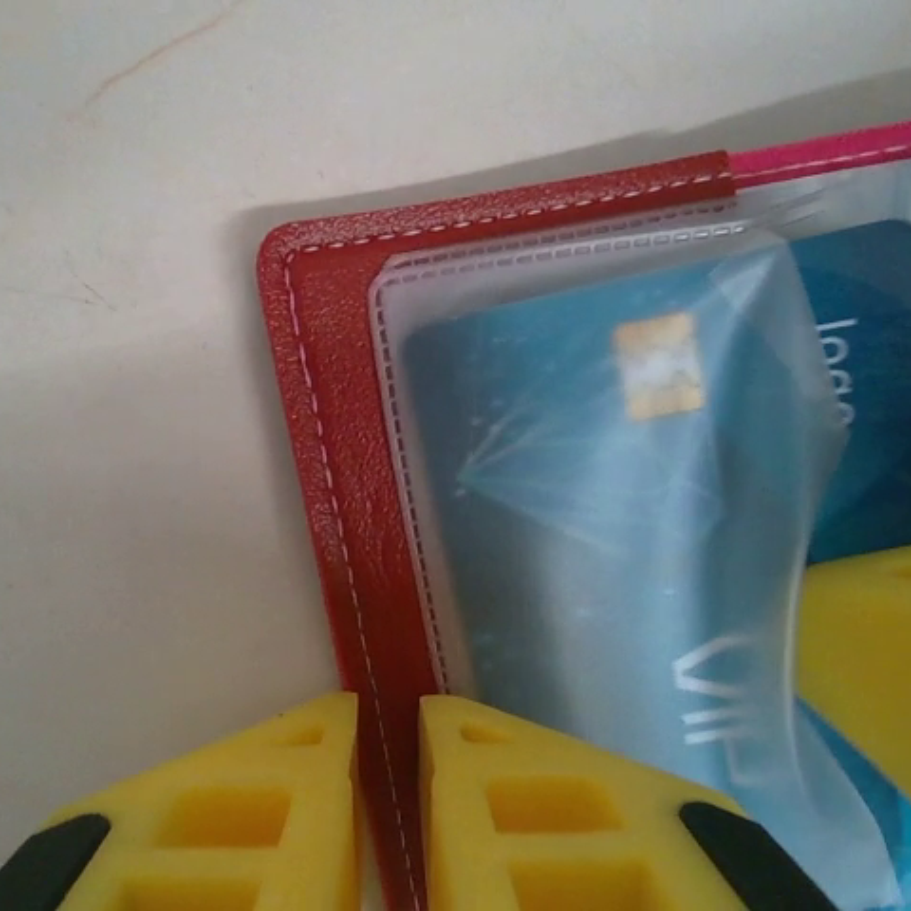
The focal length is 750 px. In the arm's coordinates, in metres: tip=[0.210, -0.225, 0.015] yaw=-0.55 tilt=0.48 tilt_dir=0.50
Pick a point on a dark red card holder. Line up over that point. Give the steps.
Dark red card holder: pixel (346, 477)
Going straight down, the gripper lands at: (394, 732)
Gap right in the picture ≈ -0.006 m
Gap up in the picture ≈ 0.033 m
Picture right, in the arm's axes = (cos(yaw), sin(yaw)) = (cos(-0.55), sin(-0.55)) = (0.853, -0.523)
Picture up, in the arm's axes = (-sin(yaw), cos(yaw)) = (0.523, 0.853)
Move = gap right × picture right + gap up × picture up = -0.006 × (0.853, -0.523) + 0.033 × (0.523, 0.853) = (0.012, 0.031) m
Goal = tip + move = (0.210, -0.225) + (0.012, 0.031) = (0.222, -0.194) m
Distance to move = √(0.012² + 0.031²) = 0.033 m
Lined up already (within 0.02 m)? 0.033 ≥ 0.02, so no
